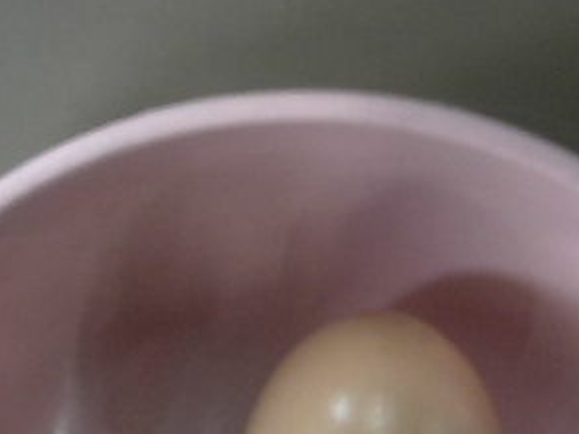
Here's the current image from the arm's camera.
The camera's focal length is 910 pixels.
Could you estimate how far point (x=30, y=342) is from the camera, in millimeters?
144 mm.
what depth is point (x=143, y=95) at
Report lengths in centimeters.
15.7 cm.
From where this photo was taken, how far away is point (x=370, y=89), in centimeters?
15.8 cm.
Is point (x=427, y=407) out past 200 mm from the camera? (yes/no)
No.
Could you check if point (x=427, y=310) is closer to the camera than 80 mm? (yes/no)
No.
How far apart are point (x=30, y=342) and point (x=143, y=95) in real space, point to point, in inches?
1.8 in.
